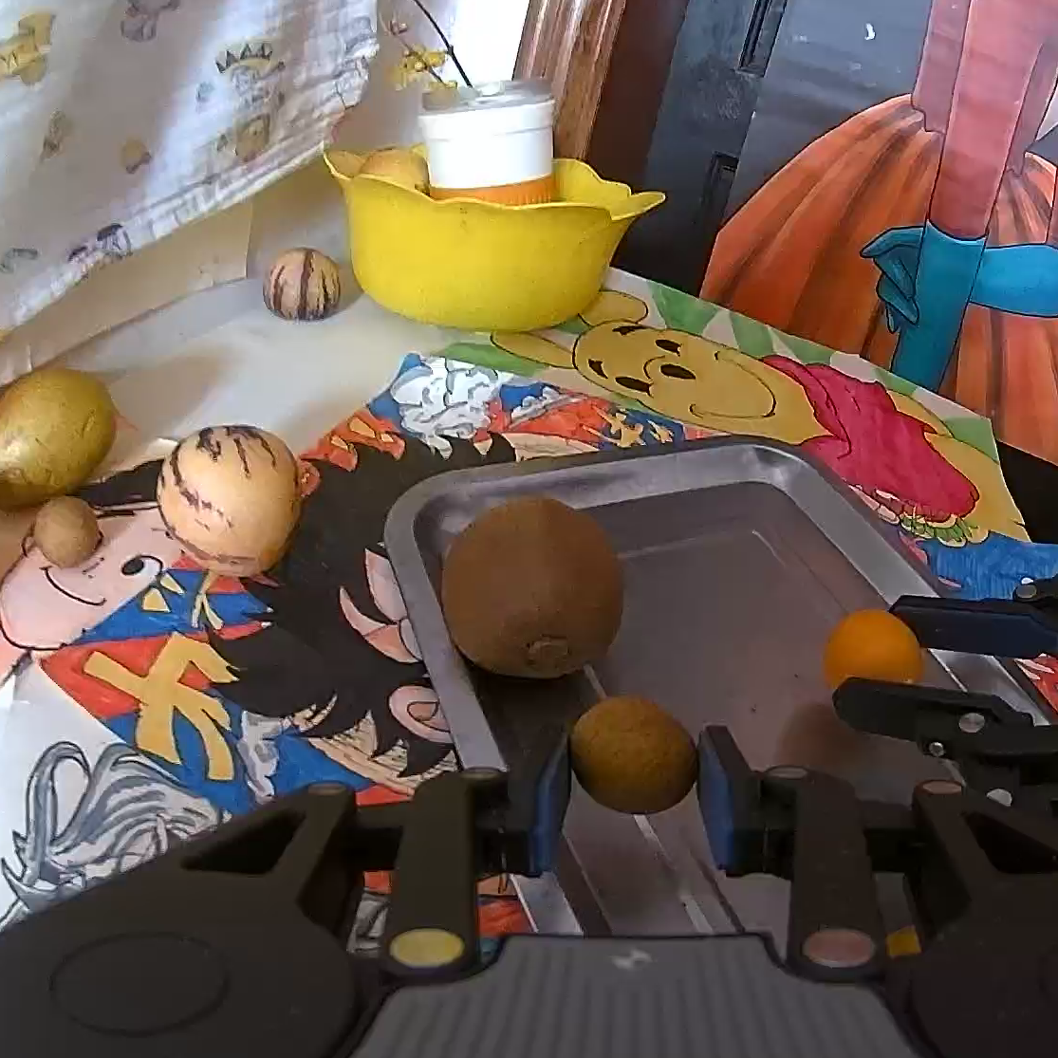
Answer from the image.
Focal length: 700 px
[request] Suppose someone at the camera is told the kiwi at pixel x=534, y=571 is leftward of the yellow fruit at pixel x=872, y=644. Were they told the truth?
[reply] yes
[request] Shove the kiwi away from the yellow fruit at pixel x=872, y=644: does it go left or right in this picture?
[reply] left
